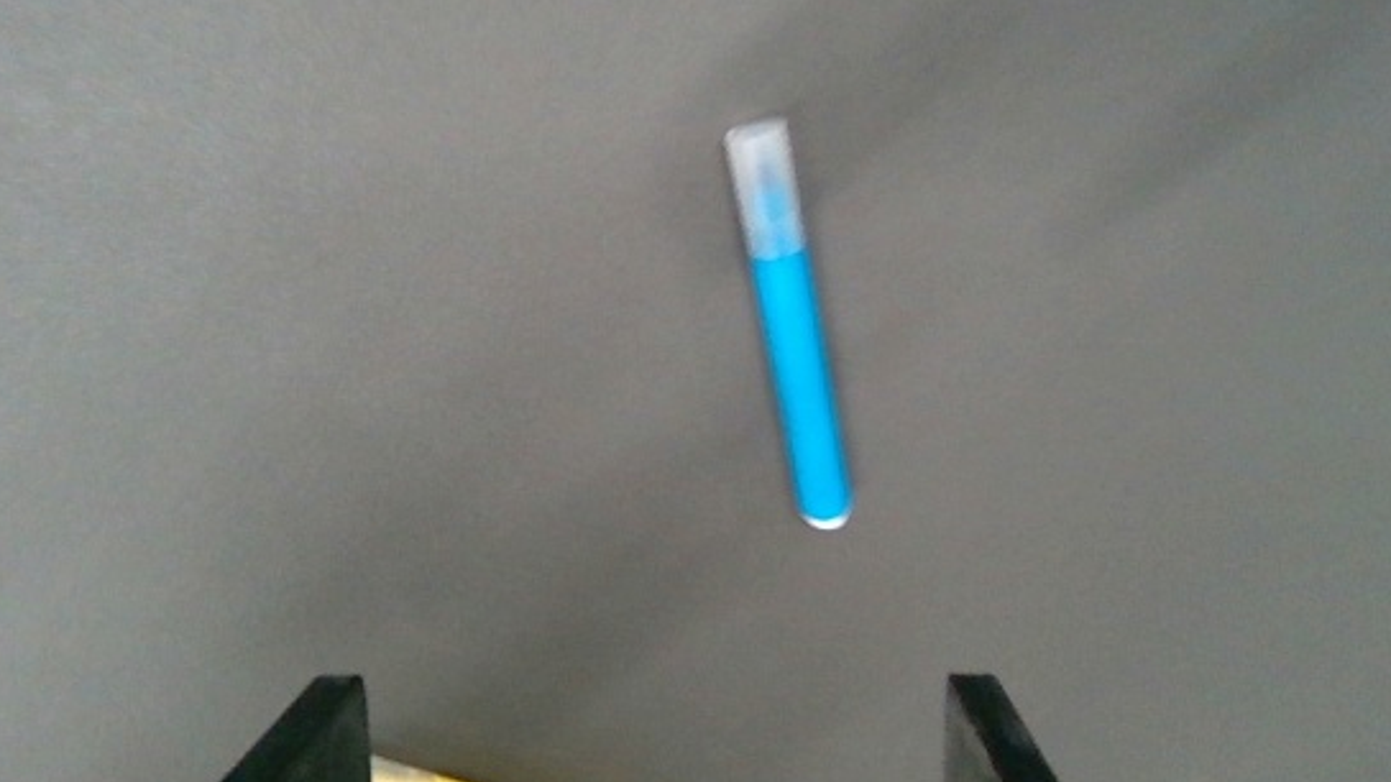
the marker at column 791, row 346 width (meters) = 0.018
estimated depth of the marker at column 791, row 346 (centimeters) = 29.1
